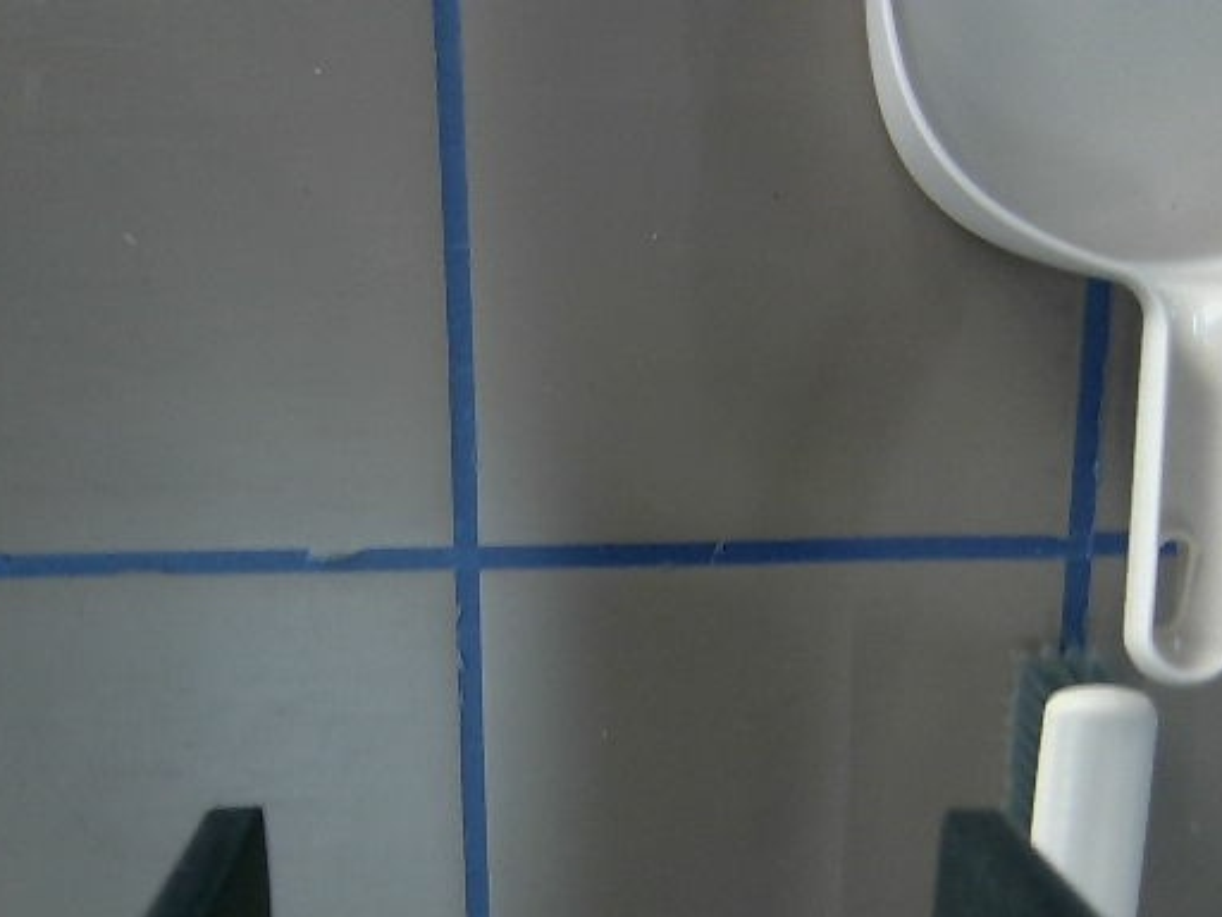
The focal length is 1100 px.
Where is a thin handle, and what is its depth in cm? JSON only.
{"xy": [1196, 347], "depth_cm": 38.1}
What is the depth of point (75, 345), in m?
0.432
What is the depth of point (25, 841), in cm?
46.3
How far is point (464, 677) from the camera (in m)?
0.445
